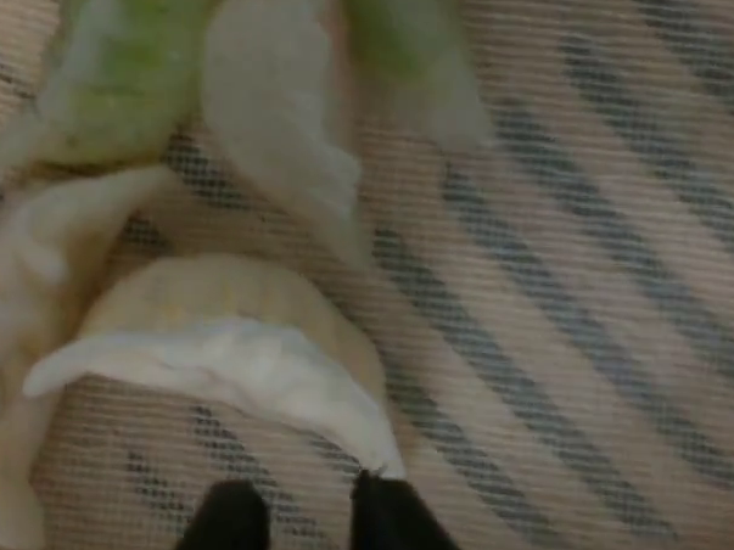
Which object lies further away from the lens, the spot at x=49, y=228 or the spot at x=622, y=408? The spot at x=622, y=408
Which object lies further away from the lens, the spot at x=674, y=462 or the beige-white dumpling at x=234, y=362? The spot at x=674, y=462
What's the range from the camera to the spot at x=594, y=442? ~16.8 centimetres
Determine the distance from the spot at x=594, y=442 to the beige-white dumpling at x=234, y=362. ~5.8 centimetres
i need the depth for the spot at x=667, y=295 ~16.7 centimetres
